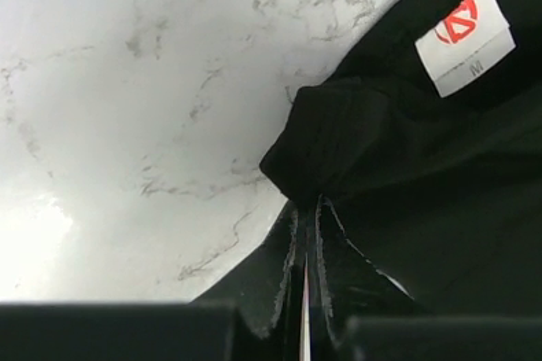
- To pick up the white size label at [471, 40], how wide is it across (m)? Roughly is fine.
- 0.03 metres, roughly.
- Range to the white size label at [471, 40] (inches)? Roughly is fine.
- About 7 inches.
